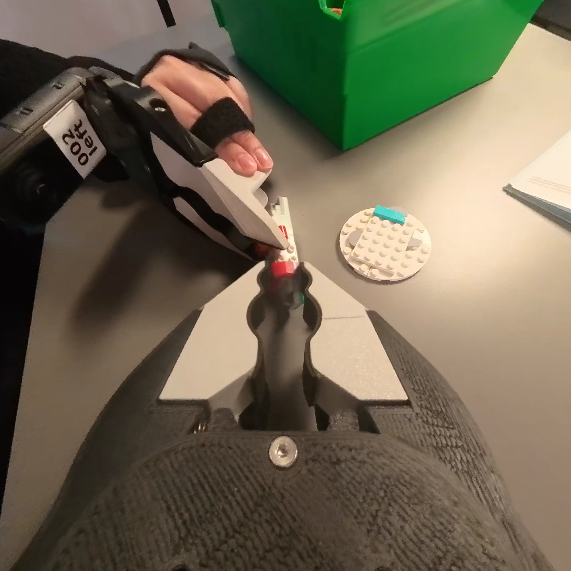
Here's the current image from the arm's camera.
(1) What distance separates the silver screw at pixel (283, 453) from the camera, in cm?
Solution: I'd estimate 5.3 cm.
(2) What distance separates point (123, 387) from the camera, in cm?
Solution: I'd estimate 6.7 cm.
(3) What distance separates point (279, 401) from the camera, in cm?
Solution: I'd estimate 14.2 cm.
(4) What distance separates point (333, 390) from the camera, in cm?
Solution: I'd estimate 6.7 cm.
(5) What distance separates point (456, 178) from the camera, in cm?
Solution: I'd estimate 19.7 cm.
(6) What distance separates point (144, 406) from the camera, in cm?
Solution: I'd estimate 6.3 cm.
